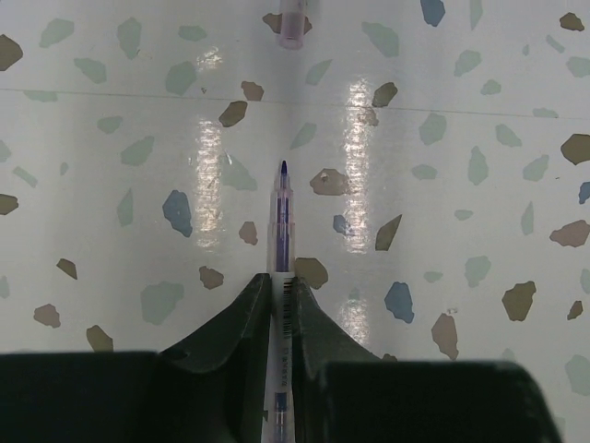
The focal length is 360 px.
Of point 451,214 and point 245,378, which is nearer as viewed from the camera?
point 245,378

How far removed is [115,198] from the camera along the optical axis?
0.148 metres

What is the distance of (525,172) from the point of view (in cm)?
16.6

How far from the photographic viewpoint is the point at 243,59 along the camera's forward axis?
6.08 inches

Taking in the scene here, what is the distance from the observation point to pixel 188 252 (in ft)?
0.493

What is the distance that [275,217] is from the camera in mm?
154

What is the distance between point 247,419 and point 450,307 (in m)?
0.112

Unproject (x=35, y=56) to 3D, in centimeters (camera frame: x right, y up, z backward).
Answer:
(-10.9, 6.9, -14.6)

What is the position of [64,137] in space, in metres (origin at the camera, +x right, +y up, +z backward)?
(-0.098, 0.036, -0.146)

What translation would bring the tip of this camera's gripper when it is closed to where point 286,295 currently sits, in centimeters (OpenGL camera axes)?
(0.2, -0.6, -0.4)

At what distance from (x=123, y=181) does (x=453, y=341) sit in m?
0.159

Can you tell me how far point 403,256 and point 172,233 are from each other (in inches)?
3.94

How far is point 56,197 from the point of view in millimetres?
146

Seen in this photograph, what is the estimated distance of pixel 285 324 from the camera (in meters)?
0.151

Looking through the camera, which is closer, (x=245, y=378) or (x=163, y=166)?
(x=245, y=378)

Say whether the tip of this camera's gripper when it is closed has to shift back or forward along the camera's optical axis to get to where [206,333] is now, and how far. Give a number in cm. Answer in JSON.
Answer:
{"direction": "back", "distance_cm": 6.1}

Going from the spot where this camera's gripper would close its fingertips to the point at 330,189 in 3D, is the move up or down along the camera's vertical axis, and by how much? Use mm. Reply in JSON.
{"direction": "up", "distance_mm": 40}

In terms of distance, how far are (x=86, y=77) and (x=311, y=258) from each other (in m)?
0.121

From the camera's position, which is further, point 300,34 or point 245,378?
point 300,34

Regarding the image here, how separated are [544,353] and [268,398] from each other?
0.128 metres

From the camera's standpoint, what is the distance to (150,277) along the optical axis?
5.85 inches

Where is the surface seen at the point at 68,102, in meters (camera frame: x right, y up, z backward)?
(-0.096, 0.050, -0.147)

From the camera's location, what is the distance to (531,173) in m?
0.167

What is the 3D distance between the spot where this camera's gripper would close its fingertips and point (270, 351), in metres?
0.029

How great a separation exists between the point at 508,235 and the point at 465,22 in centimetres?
10.1
